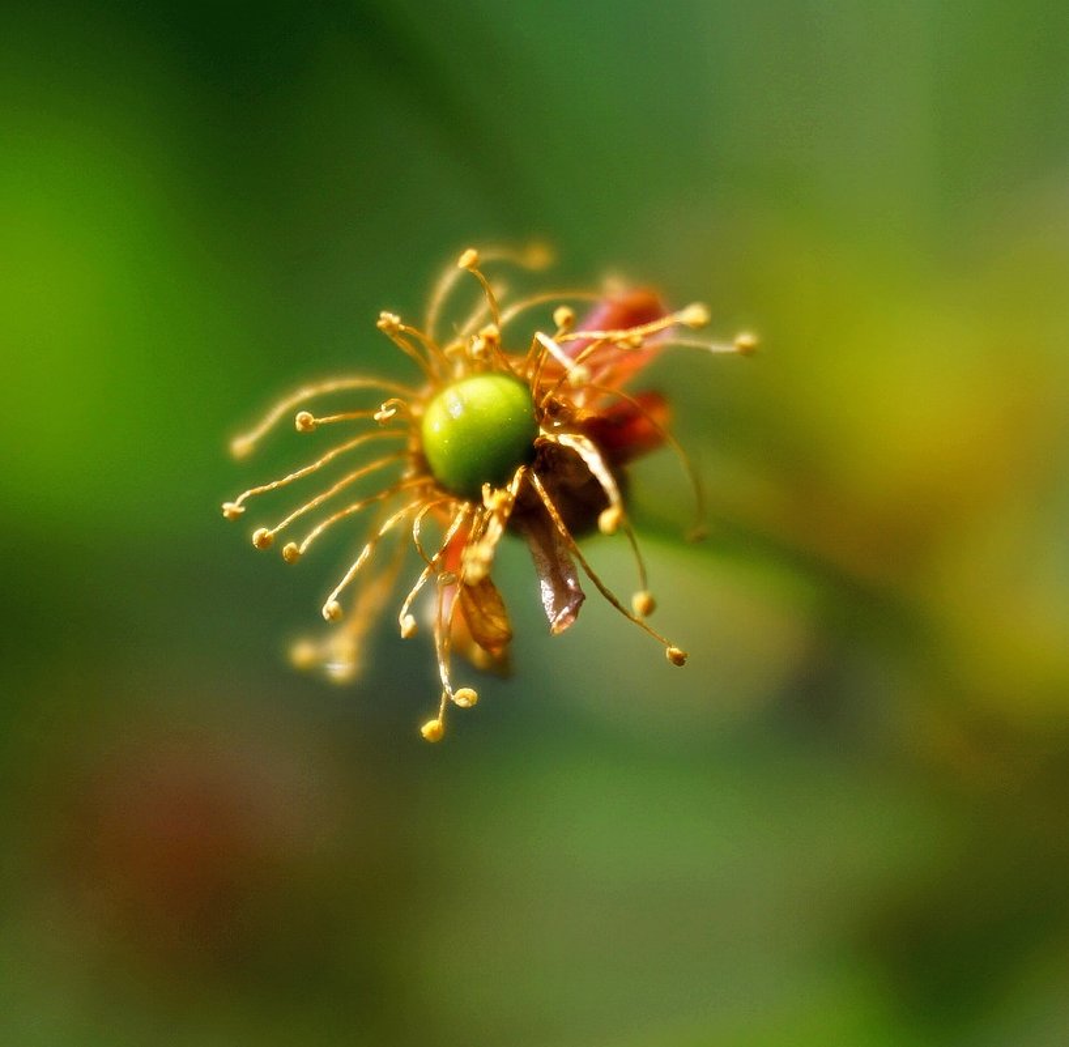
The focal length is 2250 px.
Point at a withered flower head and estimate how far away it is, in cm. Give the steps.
Pixel: (485, 465)
Edges: (293, 654), (654, 297)
Span in the image = √((654 − 293)² + (654 − 297)²) = 508 px
Physical span ≈ 1.9 cm
Distance = focal length × physical span / span in the image = 2250 × 1.9 / 508 = 8.4 cm
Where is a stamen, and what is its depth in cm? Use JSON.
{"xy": [595, 578], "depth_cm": 8.0}
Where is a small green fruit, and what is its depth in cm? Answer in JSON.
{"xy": [478, 433], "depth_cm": 7.9}
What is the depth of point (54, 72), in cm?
10.5
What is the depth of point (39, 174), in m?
0.106
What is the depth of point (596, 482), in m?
0.081
